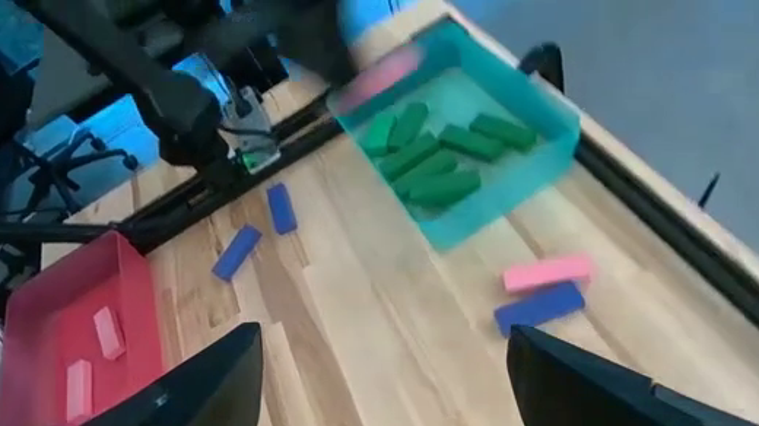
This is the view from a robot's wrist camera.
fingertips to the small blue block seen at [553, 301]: 35.2 cm.
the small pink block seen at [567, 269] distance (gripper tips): 36.8 cm.
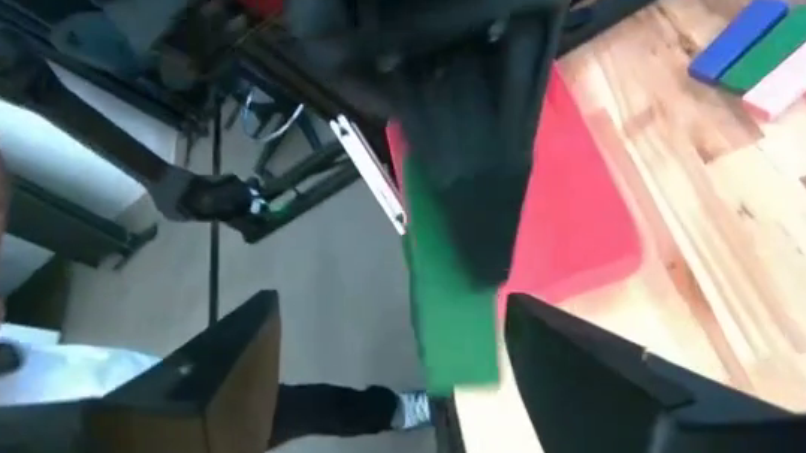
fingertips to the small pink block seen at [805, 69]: 43.5 cm.
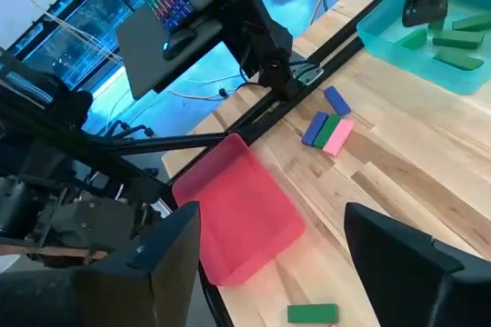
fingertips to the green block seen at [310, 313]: 39.3 cm.
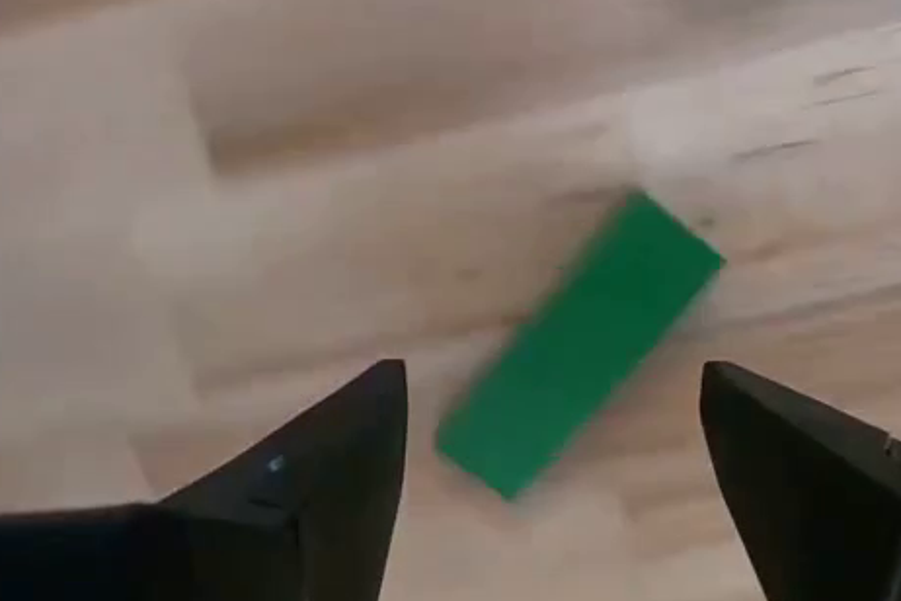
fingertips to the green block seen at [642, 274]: 4.5 cm.
